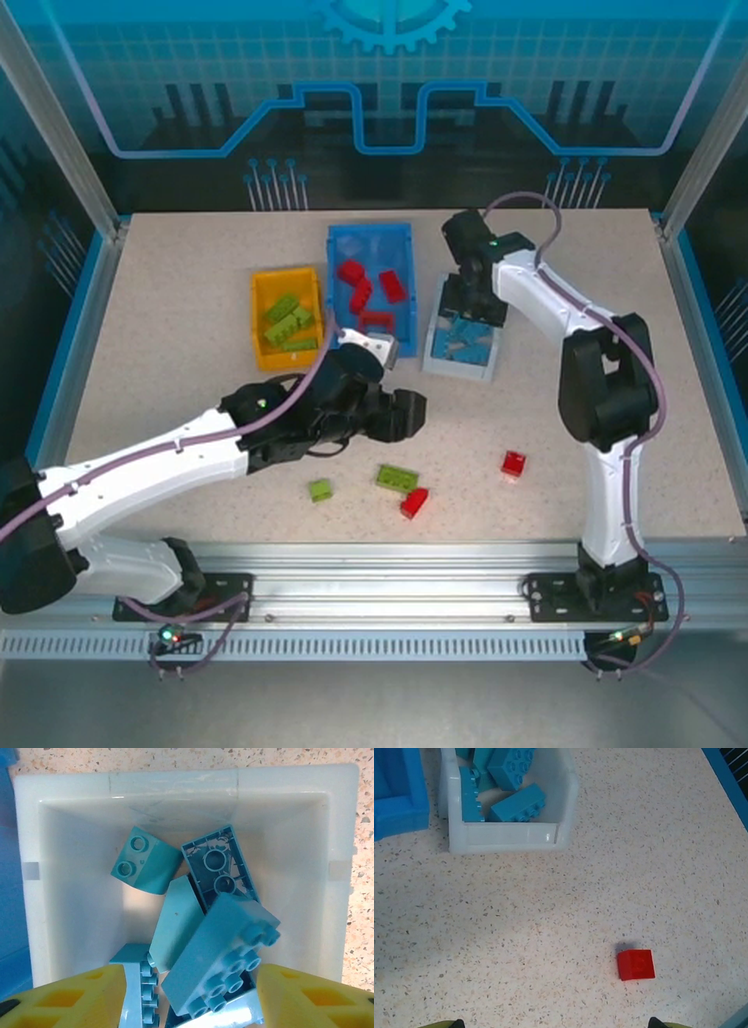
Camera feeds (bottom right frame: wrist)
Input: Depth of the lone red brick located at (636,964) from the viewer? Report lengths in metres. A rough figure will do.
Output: 0.32 m.
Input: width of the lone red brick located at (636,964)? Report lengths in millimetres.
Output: 38 mm.
